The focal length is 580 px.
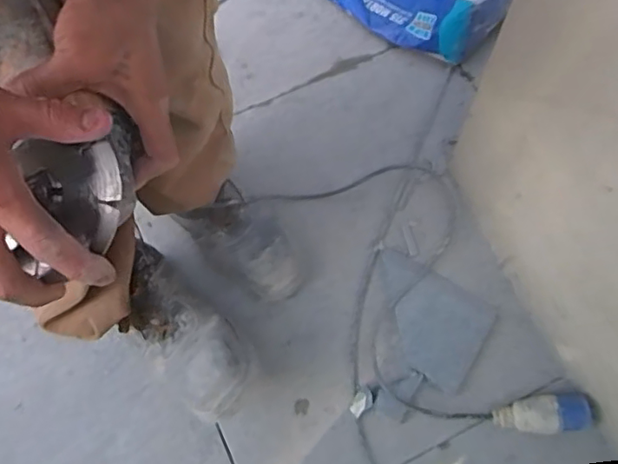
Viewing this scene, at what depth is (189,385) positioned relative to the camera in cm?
66.0

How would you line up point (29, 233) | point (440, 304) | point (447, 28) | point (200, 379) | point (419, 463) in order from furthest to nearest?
1. point (447, 28)
2. point (440, 304)
3. point (419, 463)
4. point (200, 379)
5. point (29, 233)

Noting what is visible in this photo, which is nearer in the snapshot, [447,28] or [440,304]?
[440,304]

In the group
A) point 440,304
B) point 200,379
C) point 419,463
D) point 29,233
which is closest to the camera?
point 29,233

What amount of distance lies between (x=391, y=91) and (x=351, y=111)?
0.257 feet

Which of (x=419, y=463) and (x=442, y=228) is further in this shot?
(x=442, y=228)

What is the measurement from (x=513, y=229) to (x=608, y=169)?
0.238 meters

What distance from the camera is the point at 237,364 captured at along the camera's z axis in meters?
0.666

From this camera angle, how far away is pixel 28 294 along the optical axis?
334mm

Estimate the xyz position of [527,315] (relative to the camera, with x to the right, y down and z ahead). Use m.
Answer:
(0.310, 0.119, 0.814)

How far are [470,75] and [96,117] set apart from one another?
2.550 ft

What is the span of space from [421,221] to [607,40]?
0.420m

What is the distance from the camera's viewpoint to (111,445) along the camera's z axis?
78.1cm

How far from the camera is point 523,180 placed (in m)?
0.686

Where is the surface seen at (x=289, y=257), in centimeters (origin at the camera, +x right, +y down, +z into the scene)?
(-2.7, 3.6, 80.7)

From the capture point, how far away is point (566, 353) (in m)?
0.750

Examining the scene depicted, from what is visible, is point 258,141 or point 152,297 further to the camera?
point 258,141

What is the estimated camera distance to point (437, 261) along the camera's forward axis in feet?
2.773

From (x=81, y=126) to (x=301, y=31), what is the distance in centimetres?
78.4

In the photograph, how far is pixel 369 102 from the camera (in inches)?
38.82

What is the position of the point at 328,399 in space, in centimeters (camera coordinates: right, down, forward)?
(2.7, 22.6, 78.1)

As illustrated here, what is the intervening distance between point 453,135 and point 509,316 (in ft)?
0.972

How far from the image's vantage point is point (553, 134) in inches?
23.38
